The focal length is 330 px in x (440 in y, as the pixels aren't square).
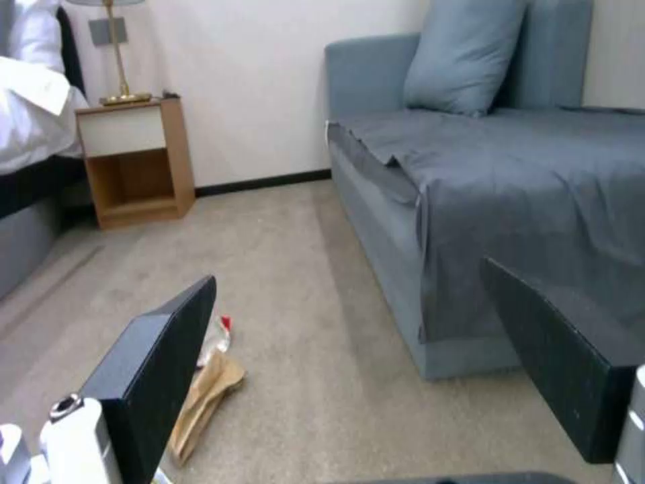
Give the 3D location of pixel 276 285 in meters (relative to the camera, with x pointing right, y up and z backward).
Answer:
(-0.149, -0.110, -1.053)

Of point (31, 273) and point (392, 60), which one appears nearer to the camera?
point (31, 273)

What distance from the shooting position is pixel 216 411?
647mm

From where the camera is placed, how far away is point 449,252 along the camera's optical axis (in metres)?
0.527

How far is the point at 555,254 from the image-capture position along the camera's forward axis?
1.744 feet

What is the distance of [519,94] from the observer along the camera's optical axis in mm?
1230

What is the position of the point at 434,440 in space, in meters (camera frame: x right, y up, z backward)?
(0.187, -0.256, -0.560)

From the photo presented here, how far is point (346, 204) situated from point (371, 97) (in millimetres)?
751

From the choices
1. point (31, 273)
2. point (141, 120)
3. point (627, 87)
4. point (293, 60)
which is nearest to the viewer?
point (627, 87)

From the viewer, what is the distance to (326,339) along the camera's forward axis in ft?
2.660

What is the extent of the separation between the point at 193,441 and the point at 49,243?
133.9 centimetres

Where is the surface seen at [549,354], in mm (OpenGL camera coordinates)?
(64, -25, -94)

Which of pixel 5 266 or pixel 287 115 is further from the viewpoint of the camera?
pixel 287 115

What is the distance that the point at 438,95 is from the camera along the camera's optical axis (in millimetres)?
1362

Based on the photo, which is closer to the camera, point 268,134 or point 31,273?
point 31,273

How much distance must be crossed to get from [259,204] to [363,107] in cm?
69.0

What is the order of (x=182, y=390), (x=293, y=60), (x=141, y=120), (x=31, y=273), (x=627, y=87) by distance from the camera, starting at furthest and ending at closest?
(x=293, y=60)
(x=141, y=120)
(x=31, y=273)
(x=627, y=87)
(x=182, y=390)

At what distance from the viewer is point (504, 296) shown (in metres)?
0.116

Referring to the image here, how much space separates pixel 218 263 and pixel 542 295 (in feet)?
3.991

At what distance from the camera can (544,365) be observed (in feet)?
0.317

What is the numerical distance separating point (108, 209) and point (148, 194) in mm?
241

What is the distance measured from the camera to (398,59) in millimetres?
1776

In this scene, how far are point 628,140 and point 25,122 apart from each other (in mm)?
1818
